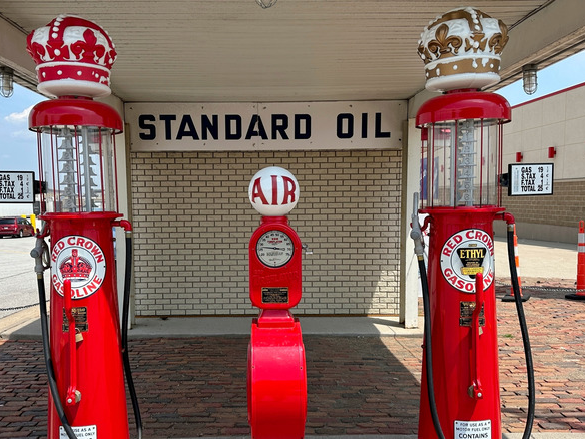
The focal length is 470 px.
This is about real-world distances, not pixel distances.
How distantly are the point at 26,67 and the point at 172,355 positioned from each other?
11.3 ft

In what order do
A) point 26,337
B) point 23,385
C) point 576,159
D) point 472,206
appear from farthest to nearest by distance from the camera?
point 576,159
point 26,337
point 23,385
point 472,206

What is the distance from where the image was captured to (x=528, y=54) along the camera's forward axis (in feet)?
13.5

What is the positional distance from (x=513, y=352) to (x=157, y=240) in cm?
500

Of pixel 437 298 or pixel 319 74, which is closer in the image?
pixel 437 298

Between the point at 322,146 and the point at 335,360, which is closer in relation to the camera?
the point at 335,360

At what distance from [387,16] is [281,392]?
2.87 meters

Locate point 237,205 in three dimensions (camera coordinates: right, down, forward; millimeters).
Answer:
(-822, -202, 7029)

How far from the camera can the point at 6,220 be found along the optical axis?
88.1ft

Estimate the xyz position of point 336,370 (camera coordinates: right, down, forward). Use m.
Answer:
(0.47, 1.63, 5.12)

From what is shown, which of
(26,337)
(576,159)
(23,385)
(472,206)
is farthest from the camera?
(576,159)

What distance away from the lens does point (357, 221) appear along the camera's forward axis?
7118 mm

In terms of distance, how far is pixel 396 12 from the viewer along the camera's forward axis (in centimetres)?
365

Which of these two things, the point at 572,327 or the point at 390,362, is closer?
the point at 390,362

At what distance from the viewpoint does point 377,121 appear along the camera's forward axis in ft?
21.3

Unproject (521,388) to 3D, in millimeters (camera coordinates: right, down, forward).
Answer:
(2261, 1672, 4791)

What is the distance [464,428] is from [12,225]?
29.7 meters

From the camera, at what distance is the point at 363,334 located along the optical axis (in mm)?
6310

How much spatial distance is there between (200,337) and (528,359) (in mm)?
4213

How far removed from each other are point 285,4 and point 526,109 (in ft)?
66.4

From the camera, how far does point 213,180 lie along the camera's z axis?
23.0 ft

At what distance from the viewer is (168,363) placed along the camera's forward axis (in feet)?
17.3

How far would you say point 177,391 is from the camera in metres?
4.54
